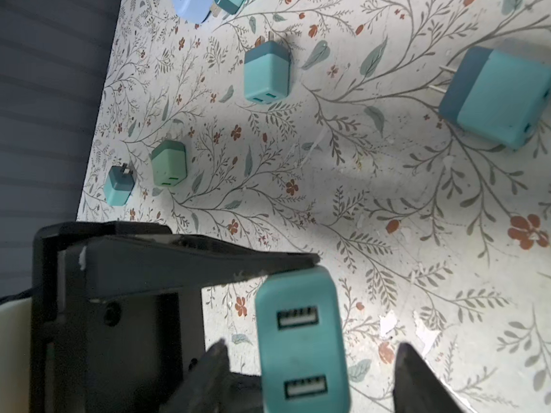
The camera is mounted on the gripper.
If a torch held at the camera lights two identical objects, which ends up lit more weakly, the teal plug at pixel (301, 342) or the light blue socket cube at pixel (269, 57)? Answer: the light blue socket cube
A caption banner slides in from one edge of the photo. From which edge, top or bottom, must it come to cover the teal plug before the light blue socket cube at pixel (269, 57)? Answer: bottom
